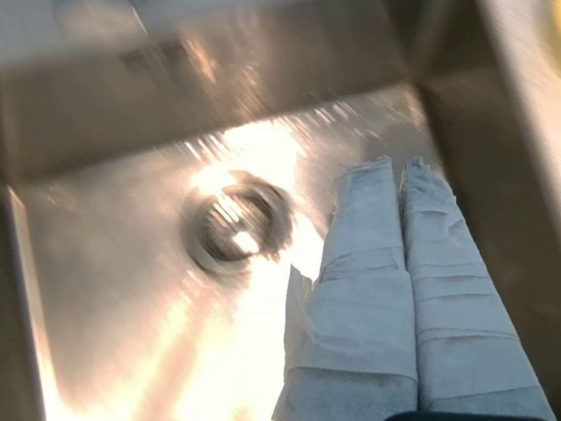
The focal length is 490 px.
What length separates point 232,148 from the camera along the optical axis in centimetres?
56.0

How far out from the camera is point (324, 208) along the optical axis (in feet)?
1.771

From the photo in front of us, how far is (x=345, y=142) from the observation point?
0.550 metres

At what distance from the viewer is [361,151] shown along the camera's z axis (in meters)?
0.550
